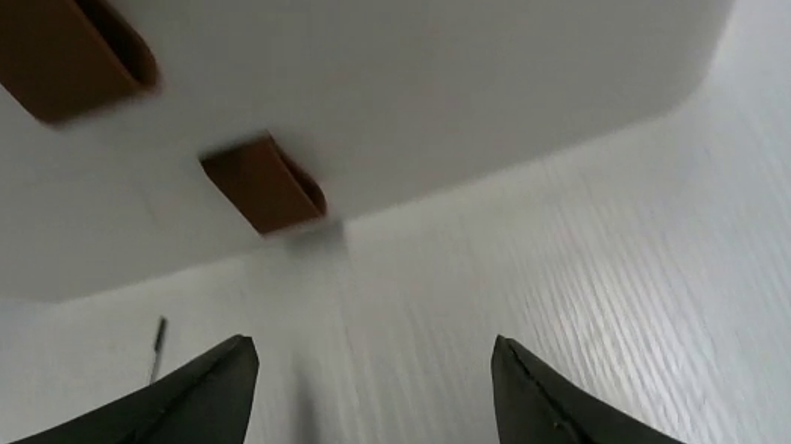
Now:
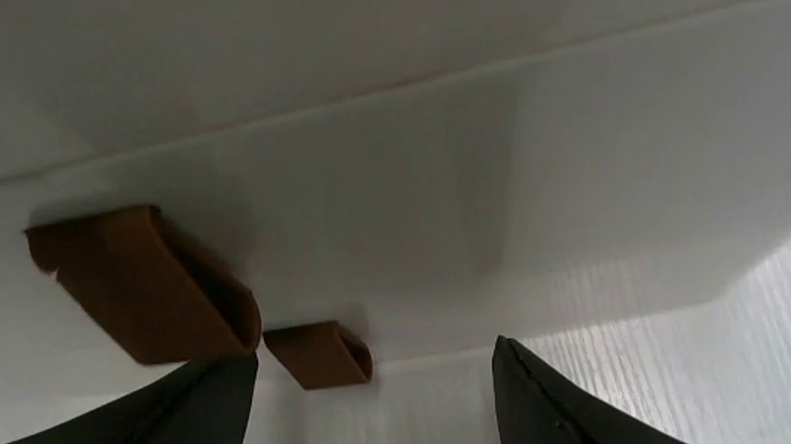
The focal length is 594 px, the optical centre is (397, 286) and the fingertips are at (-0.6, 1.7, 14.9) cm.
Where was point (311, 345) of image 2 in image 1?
[256, 173]
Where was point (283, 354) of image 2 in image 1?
[227, 189]
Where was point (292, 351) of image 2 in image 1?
[236, 186]
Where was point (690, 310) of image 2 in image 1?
[660, 120]
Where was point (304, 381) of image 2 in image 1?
[255, 221]
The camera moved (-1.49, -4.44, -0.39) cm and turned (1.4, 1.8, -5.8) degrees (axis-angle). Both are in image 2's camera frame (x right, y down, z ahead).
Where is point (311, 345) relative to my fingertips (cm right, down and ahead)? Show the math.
Same point in image 1: (256, 173)
Lens distortion: small
Without the rotation = (256, 173) rotated by (-1.4, -1.8, 5.8) degrees = (248, 173)
Parallax in y = 173 − 345 = -172 px
Pixels from centre = 173 − 286 = -113 px
Depth = (focal length × move down − pixels from centre × move ahead) / parallax = (594 × (-4.44) − (-113) × (-0.39)) / (-172) = (-2637.36 − 44.07) / (-172) = -2681.43 / (-172) = 15.6 cm
Right of the camera = (x − centre x) × depth / focal length = (311 − 397) × 15.6 / 594 = -2.3 cm
Down from the camera = (y − centre y) × depth / focal length = (345 − 286) × 15.6 / 594 = 1.5 cm
Offset = (right, down, depth) − fingertips = (-2.3, 1.5, 15.6) − (-0.6, 1.7, 14.9) = (-1.7, -0.2, 0.7) cm
Between the fingers? maybe
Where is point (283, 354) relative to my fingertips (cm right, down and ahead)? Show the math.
Same point in image 1: (227, 189)
Lens distortion: small
Without the rotation = (227, 189) rotated by (-1.4, -1.8, 5.8) degrees = (217, 185)
Parallax in y = 185 − 354 = -169 px
Pixels from centre = 185 − 286 = -101 px
Depth = (focal length × move down − pixels from centre × move ahead) / parallax = (594 × (-4.44) − (-101) × (-0.39)) / (-169) = (-2637.36 − 39.39) / (-169) = -2676.75 / (-169) = 15.8 cm
Right of the camera = (x − centre x) × depth / focal length = (283 − 397) × 15.8 / 594 = -3.0 cm
Down from the camera = (y − centre y) × depth / focal length = (354 − 286) × 15.8 / 594 = 1.8 cm
Offset = (right, down, depth) − fingertips = (-3.0, 1.8, 15.8) − (-0.6, 1.7, 14.9) = (-2.4, 0.1, 0.9) cm
Between the fingers? maybe
